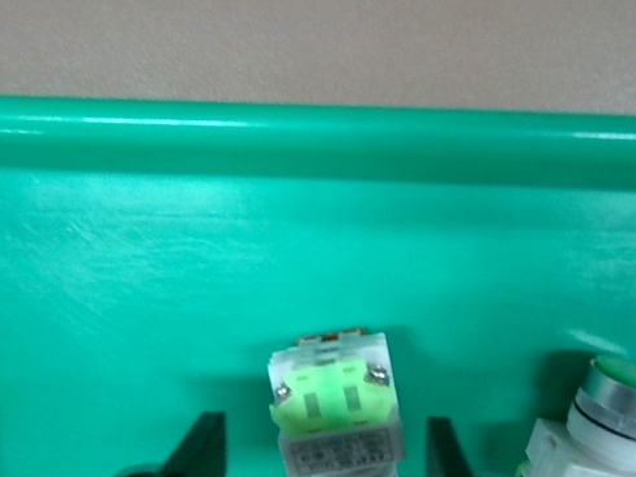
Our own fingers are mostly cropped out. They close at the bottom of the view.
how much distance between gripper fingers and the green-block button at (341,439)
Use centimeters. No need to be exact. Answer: It measures 2 cm.
